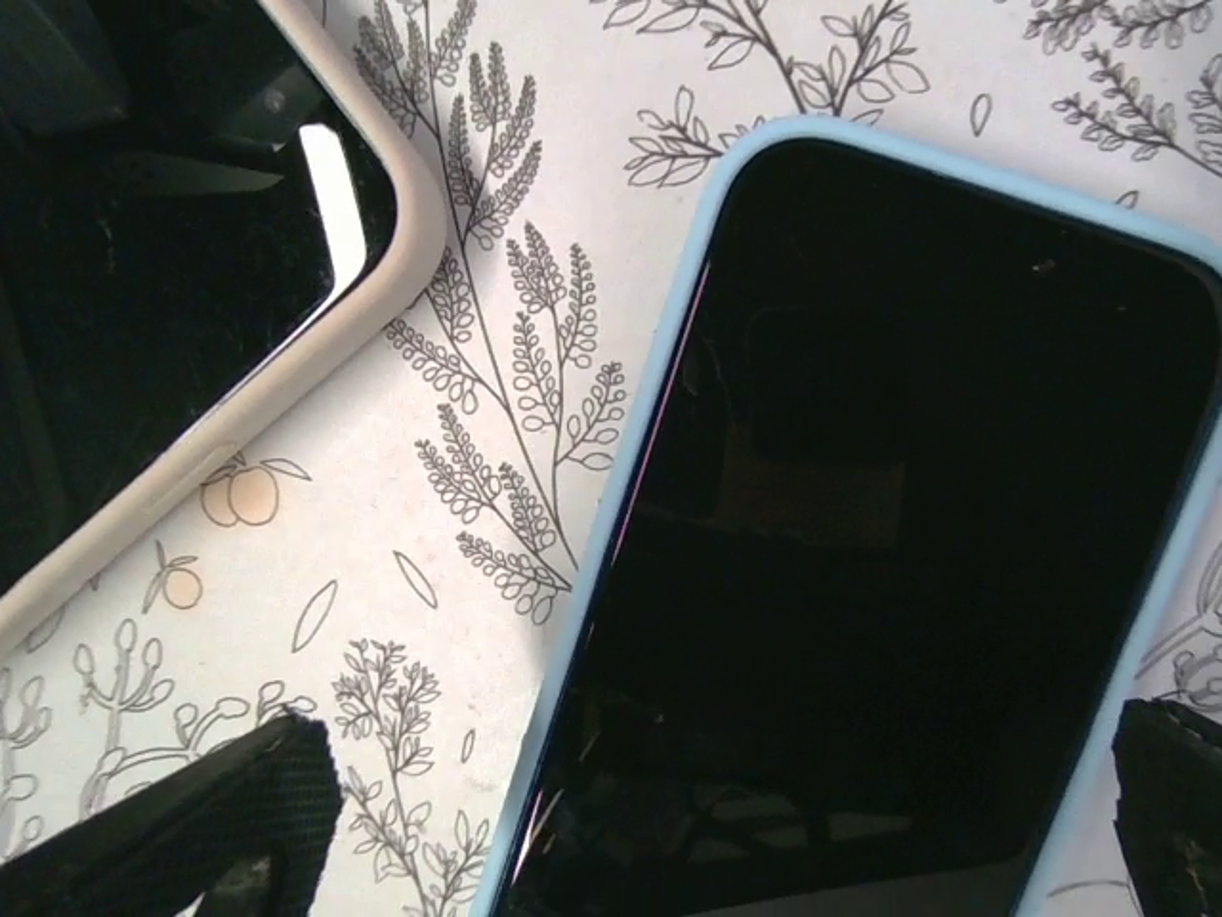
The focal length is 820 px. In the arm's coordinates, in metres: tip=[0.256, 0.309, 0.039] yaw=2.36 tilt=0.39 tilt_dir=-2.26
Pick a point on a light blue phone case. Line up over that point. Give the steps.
Light blue phone case: pixel (1095, 211)
Spot straight below the gripper: (739, 683)
Gap right in the picture ≈ 0.050 m
Gap up in the picture ≈ 0.068 m
Picture right, in the arm's axes = (cos(yaw), sin(yaw)) = (cos(2.36), sin(2.36)) = (-0.710, 0.704)
Picture up, in the arm's axes = (-sin(yaw), cos(yaw)) = (-0.704, -0.710)
Move = gap right * picture right + gap up * picture up = 0.050 * (-0.710, 0.704) + 0.068 * (-0.704, -0.710) = (-0.083, -0.013) m
Goal = tip + move = (0.256, 0.309) + (-0.083, -0.013) = (0.173, 0.296) m
Distance to move = sqrt((-0.083)^2 + (-0.013)^2) = 0.084 m
Already lined up (within 0.02 m)? 0.084 >= 0.02, so no
